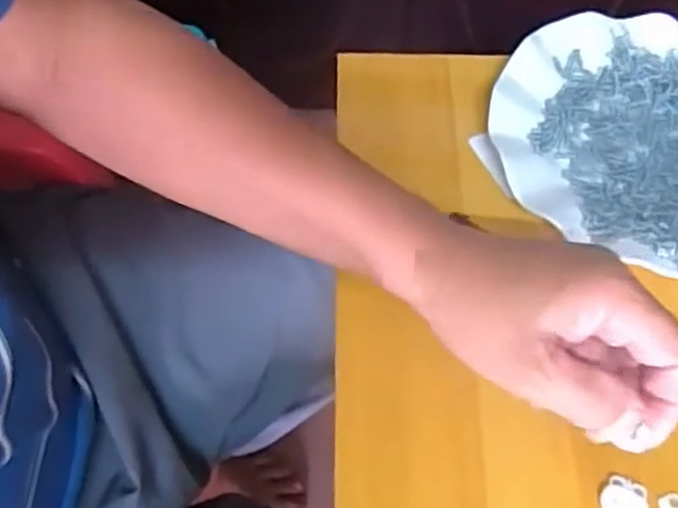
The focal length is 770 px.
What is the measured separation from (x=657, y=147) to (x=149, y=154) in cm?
30.6

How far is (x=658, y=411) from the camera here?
13.40 inches

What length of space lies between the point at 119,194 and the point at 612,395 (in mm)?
352

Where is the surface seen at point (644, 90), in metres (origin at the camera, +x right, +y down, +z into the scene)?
(0.194, -0.105, 0.492)

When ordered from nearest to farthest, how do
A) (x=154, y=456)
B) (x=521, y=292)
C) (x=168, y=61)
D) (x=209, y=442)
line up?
(x=521, y=292) → (x=168, y=61) → (x=154, y=456) → (x=209, y=442)

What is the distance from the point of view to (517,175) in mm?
452

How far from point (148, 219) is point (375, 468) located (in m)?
0.24

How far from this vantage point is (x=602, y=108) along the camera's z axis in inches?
19.27

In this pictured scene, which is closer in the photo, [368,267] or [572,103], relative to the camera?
[368,267]

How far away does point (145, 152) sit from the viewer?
1.232 feet

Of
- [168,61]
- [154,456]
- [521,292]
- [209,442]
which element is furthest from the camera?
[209,442]

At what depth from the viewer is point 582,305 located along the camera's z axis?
0.32 metres

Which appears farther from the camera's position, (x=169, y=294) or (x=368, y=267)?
(x=169, y=294)

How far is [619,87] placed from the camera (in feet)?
1.62

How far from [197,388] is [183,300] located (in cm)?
6.0

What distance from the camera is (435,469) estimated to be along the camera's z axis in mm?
391

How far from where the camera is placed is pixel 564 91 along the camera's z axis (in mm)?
493

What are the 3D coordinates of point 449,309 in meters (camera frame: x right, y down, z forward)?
(0.048, 0.024, 0.343)

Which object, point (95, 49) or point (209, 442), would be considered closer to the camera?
point (95, 49)

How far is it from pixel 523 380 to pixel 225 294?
244mm

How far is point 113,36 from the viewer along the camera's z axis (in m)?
0.36

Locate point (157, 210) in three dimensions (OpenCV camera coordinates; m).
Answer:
(-0.126, -0.031, 0.532)

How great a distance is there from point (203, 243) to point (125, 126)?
0.17 metres
